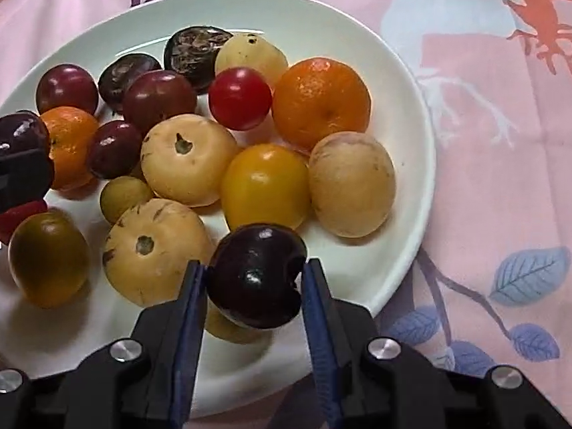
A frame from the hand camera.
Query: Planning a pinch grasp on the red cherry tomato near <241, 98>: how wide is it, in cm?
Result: Approximately 3 centimetres.
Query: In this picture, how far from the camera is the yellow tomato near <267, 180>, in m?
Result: Approximately 0.16 metres.
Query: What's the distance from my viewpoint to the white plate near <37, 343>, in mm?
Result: Approximately 151 millimetres.
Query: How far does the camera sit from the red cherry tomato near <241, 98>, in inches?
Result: Approximately 7 inches.
